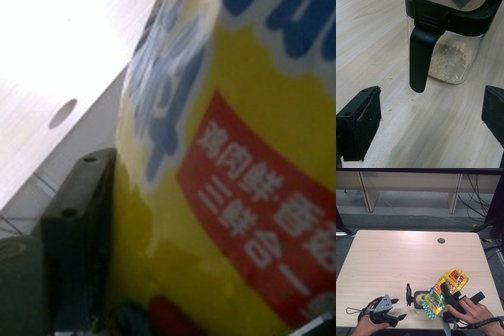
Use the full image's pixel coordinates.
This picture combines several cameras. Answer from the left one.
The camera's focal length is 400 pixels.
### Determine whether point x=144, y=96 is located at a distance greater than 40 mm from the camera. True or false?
True.

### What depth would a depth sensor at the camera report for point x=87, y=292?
The depth of point x=87, y=292 is 86 mm.

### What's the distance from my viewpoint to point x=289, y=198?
The distance between the lens and point x=289, y=198 is 54 mm.

